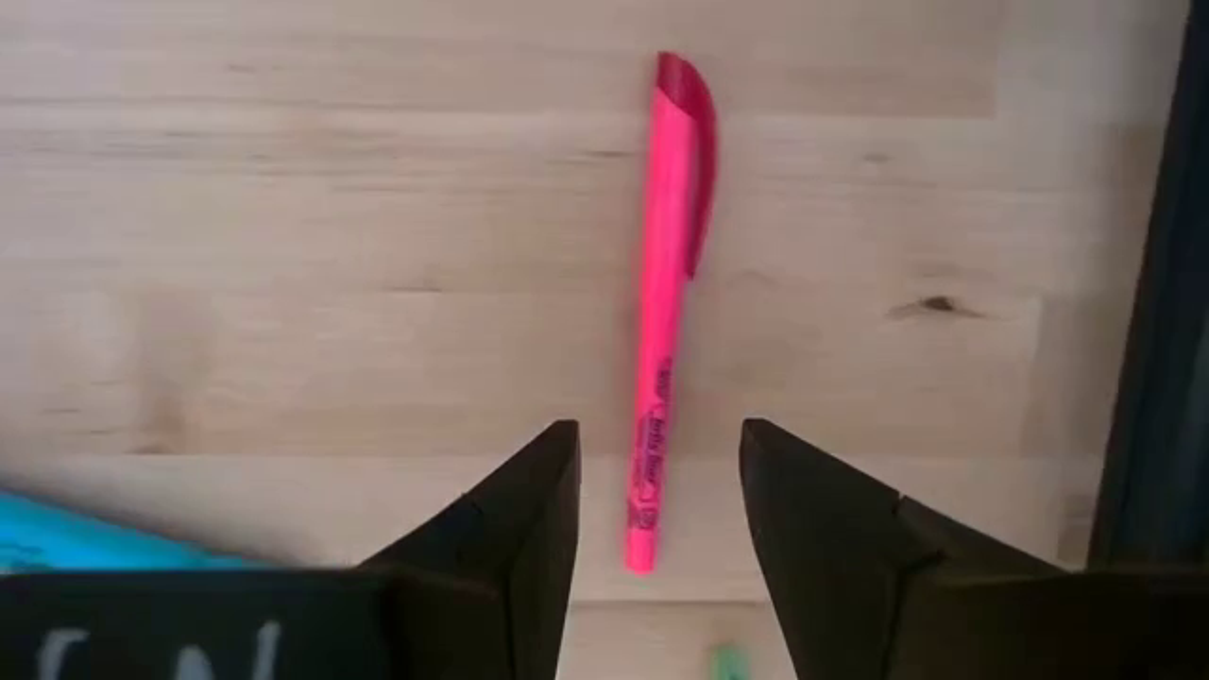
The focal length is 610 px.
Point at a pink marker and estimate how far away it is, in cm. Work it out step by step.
Position in the image: (669, 301)
Edge pixels: (656, 553), (687, 61)
Size in pixels = √((687 - 656)² + (553 - 61)²) = 493 px
True size ≈ 13.6 cm
Distance = focal length × true size / size in pixels = 610 × 13.6 / 493 = 16.8 cm
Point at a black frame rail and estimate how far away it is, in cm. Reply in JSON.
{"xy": [1155, 301], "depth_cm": 16.4}
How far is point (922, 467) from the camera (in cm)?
17.8
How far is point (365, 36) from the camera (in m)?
0.154
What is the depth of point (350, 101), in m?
0.157
